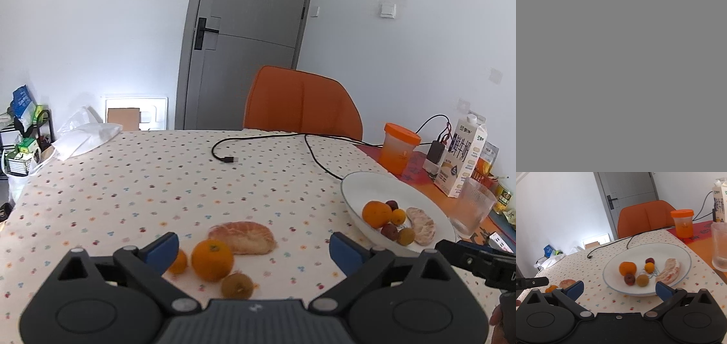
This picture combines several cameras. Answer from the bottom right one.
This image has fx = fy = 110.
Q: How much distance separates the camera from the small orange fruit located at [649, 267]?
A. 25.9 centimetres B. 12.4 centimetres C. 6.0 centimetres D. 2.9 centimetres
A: A
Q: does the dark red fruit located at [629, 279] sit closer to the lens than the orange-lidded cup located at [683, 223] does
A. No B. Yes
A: B
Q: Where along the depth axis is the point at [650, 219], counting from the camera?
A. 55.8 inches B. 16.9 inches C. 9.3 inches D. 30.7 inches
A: D
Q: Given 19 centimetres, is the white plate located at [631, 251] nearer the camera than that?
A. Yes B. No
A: B
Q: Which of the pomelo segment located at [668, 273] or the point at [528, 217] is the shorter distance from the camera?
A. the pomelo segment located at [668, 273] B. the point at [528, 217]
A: A
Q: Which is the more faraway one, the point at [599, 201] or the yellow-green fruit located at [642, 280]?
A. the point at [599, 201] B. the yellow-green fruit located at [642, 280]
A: A
